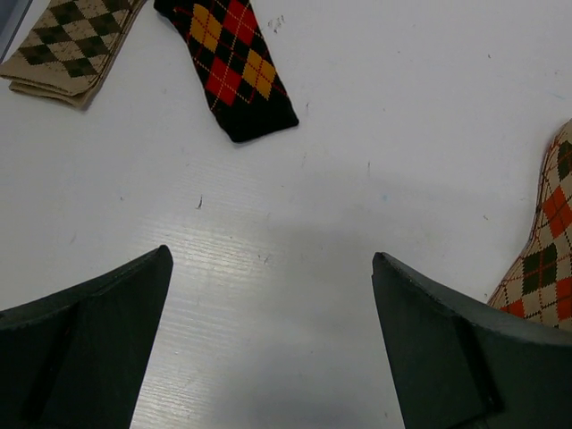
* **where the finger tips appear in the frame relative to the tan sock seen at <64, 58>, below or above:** below
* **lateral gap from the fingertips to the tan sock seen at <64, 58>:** left: 21 cm
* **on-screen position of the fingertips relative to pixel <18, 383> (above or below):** above
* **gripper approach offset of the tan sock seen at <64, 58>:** 24 cm
